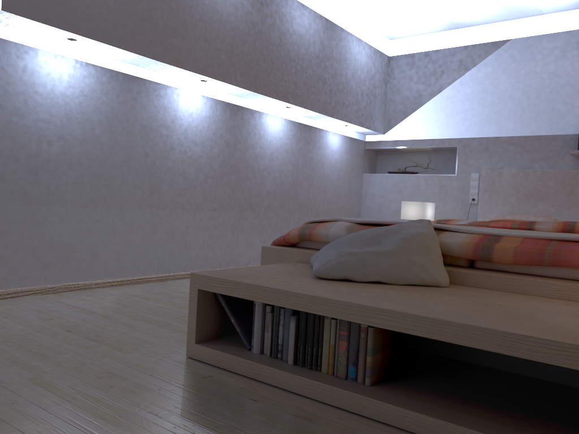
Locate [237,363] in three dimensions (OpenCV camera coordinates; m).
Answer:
(-0.17, 0.48, 1.65)

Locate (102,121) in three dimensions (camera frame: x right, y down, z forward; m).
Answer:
(-1.11, -0.57, 2.96)

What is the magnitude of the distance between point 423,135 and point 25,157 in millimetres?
3744

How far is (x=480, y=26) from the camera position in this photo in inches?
189

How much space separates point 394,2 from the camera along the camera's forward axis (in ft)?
14.4

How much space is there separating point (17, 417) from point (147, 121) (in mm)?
2269

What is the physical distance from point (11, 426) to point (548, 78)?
4.70 m

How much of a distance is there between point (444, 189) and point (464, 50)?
1.36 metres

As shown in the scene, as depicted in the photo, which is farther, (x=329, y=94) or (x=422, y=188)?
(x=422, y=188)

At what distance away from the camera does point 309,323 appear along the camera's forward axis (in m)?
1.58

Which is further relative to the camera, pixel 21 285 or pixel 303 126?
pixel 303 126

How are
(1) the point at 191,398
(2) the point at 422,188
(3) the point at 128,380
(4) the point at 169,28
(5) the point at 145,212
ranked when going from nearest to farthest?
(1) the point at 191,398
(3) the point at 128,380
(4) the point at 169,28
(5) the point at 145,212
(2) the point at 422,188

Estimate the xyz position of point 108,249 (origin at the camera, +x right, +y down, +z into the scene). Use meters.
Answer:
(-1.10, 0.20, 3.05)

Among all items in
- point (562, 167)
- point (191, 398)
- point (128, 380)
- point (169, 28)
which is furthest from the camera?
point (562, 167)

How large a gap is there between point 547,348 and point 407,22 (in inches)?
171

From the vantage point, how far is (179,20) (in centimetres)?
309

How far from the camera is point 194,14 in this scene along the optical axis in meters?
3.18

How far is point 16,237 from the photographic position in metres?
2.61

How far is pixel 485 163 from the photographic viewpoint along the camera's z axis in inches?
187

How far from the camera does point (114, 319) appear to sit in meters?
2.29

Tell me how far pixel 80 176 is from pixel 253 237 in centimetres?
159

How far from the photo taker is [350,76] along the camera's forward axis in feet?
15.6

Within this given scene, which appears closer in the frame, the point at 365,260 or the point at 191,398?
the point at 191,398
